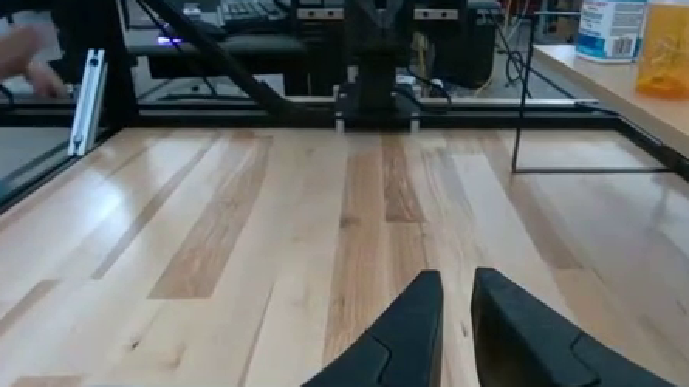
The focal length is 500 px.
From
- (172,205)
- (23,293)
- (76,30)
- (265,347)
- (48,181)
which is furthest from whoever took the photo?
(76,30)

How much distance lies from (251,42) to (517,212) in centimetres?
87.1

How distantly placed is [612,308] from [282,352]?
0.237 meters

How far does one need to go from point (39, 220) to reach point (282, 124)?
1.113 ft

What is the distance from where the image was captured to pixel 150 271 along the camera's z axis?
1.383ft

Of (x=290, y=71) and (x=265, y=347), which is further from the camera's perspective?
(x=290, y=71)

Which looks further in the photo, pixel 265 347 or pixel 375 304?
pixel 375 304

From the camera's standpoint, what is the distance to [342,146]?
0.672 metres

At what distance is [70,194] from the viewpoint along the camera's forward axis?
560 millimetres

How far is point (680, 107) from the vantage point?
0.972ft

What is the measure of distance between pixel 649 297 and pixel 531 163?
278mm

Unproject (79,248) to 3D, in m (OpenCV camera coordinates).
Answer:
(-0.223, 0.047, 0.459)

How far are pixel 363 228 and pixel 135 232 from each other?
20.4cm

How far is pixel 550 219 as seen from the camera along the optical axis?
474mm

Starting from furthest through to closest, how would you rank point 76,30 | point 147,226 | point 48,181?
point 76,30
point 48,181
point 147,226

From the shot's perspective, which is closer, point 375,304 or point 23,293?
point 375,304

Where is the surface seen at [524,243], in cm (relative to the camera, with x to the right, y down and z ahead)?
(16.1, 4.5, 43.4)

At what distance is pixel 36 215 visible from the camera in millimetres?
517

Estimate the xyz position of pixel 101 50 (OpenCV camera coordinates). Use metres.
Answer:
(-0.323, -0.192, 0.730)

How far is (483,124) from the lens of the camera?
2.450ft

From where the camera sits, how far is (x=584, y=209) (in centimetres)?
48.9

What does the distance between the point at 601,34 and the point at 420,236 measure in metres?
0.243

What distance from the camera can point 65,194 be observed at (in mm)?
560
